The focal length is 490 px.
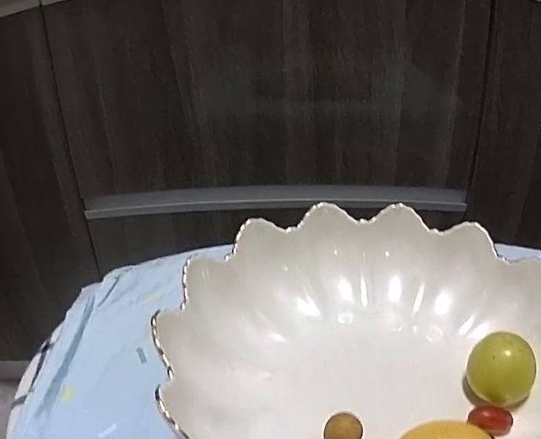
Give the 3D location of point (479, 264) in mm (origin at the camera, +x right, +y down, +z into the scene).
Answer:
(163, 29, 357)

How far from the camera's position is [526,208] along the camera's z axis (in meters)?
0.711

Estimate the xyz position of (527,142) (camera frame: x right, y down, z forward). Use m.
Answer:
(0.378, -0.136, 0.659)

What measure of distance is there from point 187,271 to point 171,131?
0.394m

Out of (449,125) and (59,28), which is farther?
(449,125)

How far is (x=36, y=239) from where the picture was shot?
74.9 cm

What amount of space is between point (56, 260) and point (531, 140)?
0.778 meters

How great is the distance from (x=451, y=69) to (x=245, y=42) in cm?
27.4

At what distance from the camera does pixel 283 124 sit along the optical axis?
667mm

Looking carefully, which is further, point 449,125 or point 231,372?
point 449,125

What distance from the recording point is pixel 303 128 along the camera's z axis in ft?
2.196

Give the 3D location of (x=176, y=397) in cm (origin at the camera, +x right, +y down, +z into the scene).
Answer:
(-5.0, 9.1, 23.9)

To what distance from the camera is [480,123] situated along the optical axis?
2.138 feet

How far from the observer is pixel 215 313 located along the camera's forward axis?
0.321 meters

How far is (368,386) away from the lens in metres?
0.309

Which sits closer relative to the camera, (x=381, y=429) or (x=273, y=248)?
(x=381, y=429)

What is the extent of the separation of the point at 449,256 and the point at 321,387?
15.1cm

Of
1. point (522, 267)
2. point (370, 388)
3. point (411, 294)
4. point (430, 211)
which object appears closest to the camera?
point (370, 388)

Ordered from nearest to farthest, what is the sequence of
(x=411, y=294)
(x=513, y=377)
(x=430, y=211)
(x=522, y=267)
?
(x=513, y=377), (x=522, y=267), (x=411, y=294), (x=430, y=211)

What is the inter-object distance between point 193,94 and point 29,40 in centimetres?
24.8

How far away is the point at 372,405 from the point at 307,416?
45 millimetres

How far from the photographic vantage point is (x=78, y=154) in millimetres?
682

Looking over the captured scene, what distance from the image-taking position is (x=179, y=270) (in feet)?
1.432
